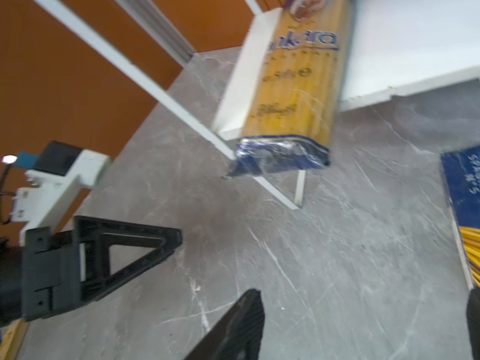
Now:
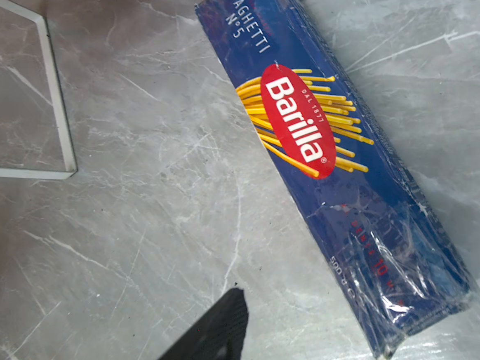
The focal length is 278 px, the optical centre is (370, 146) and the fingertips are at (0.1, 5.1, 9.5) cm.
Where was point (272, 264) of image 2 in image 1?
out of view
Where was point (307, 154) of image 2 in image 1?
out of view
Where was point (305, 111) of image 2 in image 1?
out of view
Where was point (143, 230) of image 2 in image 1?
[334, 279]
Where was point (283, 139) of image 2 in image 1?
out of view
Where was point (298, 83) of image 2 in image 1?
out of view
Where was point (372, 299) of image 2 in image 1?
out of view
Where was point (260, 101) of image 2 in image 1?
out of view
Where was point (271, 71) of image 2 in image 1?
out of view
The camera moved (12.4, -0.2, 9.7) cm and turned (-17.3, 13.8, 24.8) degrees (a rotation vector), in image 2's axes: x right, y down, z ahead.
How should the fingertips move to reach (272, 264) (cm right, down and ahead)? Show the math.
In image 1: out of view, so can't triangulate
Estimated depth ≈ 20.8 cm
Right of the camera ≈ -7.3 cm
Down from the camera ≈ 8.3 cm
From the fingertips = (right, down, depth) − fingertips = (-7.3, 8.3, 20.8) − (0.1, 5.1, 9.5) = (-7.4, 3.2, 11.3) cm
Would closing now pinch that exact spot? no
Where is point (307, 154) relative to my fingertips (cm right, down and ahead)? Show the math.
In image 1: out of view, so can't triangulate
Estimated depth ≈ 16.6 cm
Right of the camera = (x − centre x) × depth ÷ focal length = (307 − 370) × 16.6 ÷ 278 = -3.8 cm
Down from the camera = (y − centre y) × depth ÷ focal length = (154 − 146) × 16.6 ÷ 278 = 0.5 cm
From the fingertips = (right, down, depth) − fingertips = (-3.8, 0.5, 16.6) − (0.1, 5.1, 9.5) = (-3.9, -4.6, 7.1) cm
Would closing now pinch that exact spot? no
